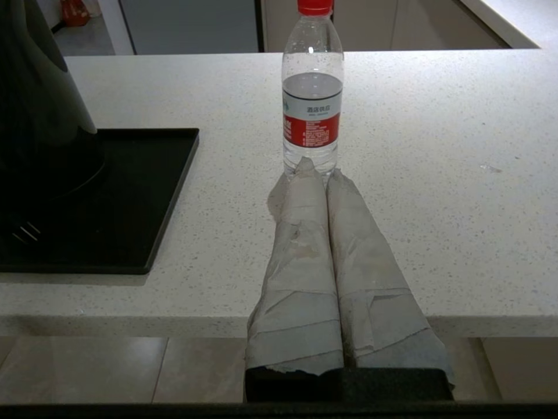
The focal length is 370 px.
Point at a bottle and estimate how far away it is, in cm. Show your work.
Location: (312, 56)
Opposite edges: (282, 87), (342, 87)
Apparent size = 342 − 282 = 60 px
Actual size ≈ 5.9 cm
Depth = focal length × actual size ÷ apparent size = 370 × 5.9 ÷ 60 = 36.4 cm
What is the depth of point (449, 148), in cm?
49.0
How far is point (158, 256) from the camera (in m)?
0.37
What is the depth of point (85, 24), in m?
3.07
